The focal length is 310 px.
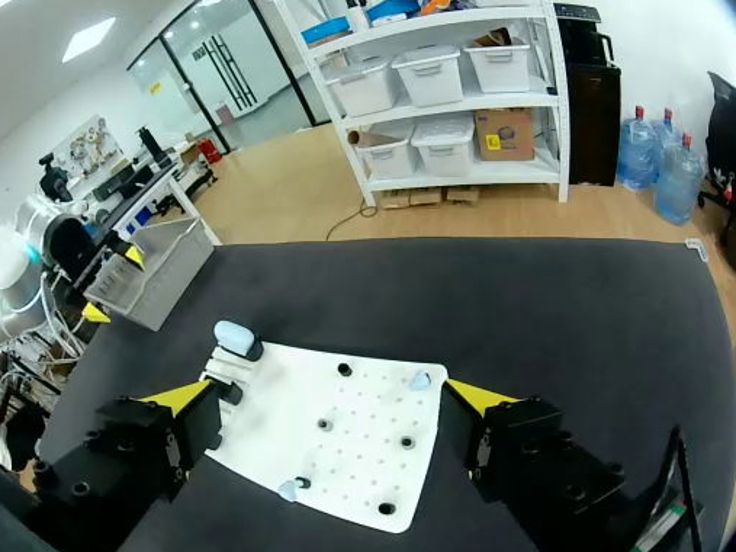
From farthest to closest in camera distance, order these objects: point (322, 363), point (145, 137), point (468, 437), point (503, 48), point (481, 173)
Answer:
point (145, 137) > point (481, 173) > point (503, 48) > point (322, 363) > point (468, 437)

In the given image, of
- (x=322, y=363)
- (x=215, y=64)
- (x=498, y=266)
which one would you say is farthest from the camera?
(x=215, y=64)

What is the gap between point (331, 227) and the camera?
1859mm

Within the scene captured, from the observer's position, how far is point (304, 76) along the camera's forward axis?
2975 millimetres

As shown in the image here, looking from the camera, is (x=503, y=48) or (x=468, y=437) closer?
(x=468, y=437)

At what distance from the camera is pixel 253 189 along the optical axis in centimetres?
268.9

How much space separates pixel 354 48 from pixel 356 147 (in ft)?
2.290

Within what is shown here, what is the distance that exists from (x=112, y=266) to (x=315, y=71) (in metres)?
1.236

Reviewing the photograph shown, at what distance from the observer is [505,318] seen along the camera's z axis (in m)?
0.291

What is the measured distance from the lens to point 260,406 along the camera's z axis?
297 mm

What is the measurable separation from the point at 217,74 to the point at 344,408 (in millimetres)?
4402

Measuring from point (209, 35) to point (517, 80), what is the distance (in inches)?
146.18

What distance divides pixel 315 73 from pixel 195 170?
9.171 ft

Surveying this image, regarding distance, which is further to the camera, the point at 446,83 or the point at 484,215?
the point at 484,215

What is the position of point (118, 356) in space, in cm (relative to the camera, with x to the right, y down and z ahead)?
(-49.1, 16.3, 44.6)

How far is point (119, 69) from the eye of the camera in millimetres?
2755

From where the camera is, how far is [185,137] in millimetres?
3898

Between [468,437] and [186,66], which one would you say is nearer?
[468,437]

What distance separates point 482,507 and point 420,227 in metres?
1.507

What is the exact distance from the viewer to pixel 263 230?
2.110 meters

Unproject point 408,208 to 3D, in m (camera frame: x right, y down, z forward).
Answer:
(0.239, -0.390, 1.748)

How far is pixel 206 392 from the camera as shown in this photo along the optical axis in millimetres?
90

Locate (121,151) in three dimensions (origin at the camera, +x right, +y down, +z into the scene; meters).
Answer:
(-3.574, -1.872, 3.159)
